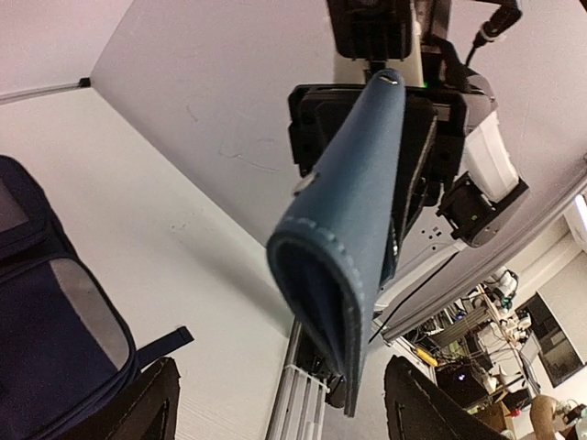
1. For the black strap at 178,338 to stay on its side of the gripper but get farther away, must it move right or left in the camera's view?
Left.
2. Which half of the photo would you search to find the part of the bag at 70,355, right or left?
Left.
